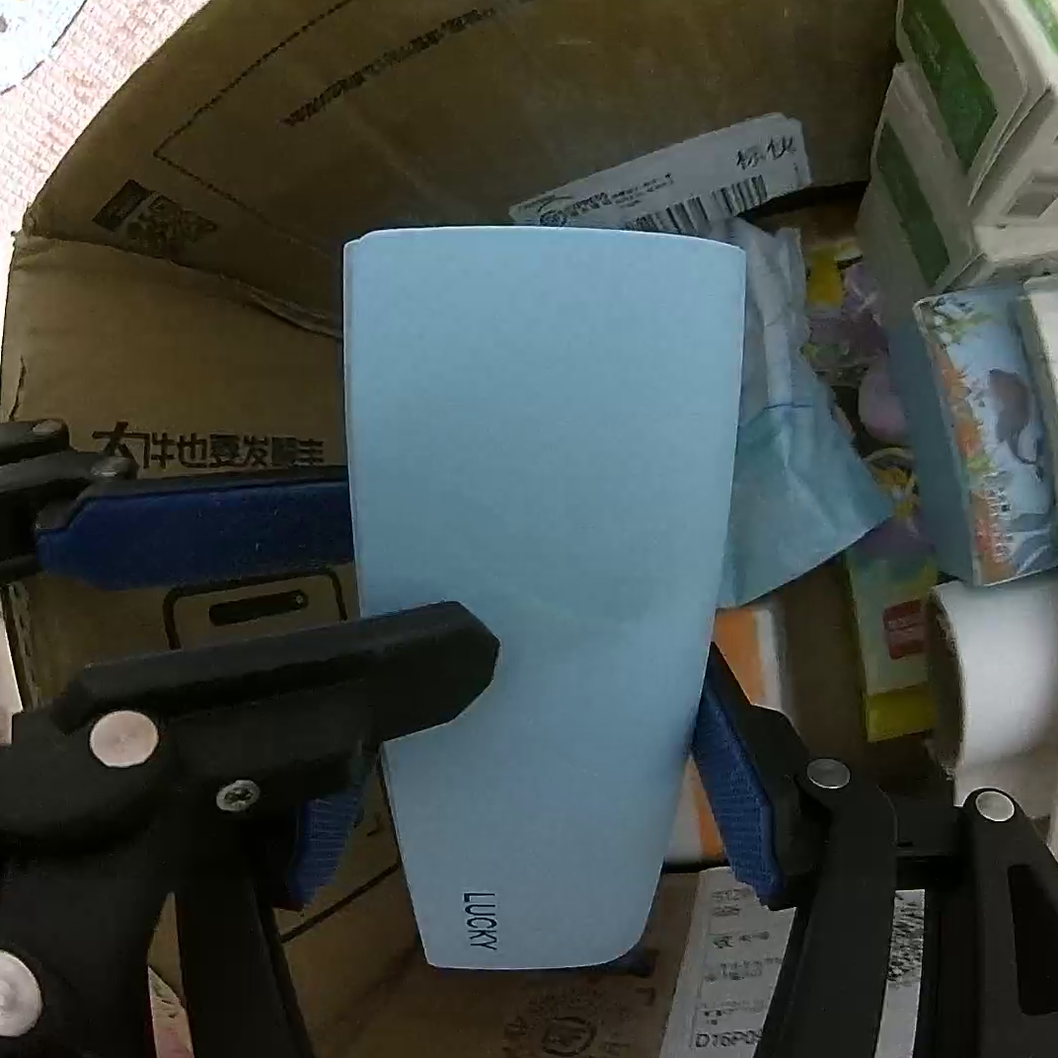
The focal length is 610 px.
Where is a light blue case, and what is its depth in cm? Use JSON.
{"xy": [541, 578], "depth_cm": 9.8}
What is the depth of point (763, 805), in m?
0.076
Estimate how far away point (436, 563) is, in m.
0.097
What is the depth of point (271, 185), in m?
0.164
